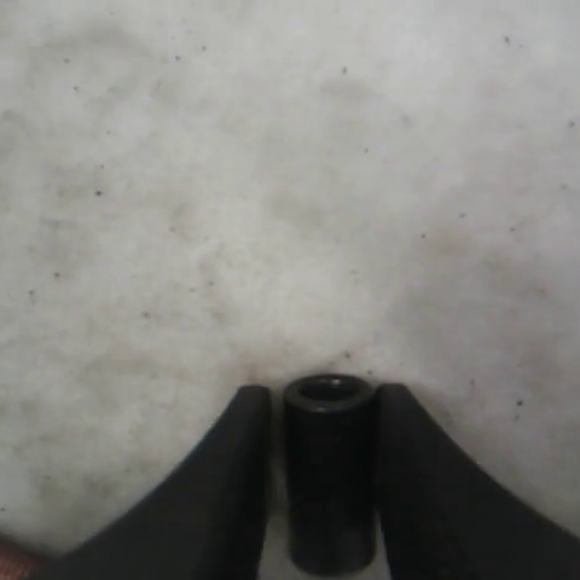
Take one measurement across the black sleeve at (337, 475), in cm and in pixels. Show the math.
True size: about 1.7 cm
Endpoints: (285, 474), (373, 476)
Apparent size = sqrt((373 - 285)^2 + (476 - 474)^2) = 88 px
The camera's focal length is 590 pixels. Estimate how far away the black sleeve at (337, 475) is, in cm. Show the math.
Depth = focal length * true size / apparent size = 590 * 1.7 / 88 = 11.4 cm
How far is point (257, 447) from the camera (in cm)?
9.6
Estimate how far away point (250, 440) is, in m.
0.09
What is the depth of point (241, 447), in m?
0.09
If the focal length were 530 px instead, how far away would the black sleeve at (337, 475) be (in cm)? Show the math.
Depth = focal length * true size / apparent size = 530 * 1.7 / 88 = 10.2 cm
